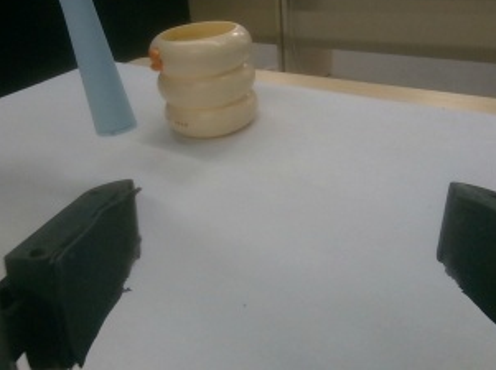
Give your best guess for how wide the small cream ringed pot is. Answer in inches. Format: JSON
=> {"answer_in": 3.8}
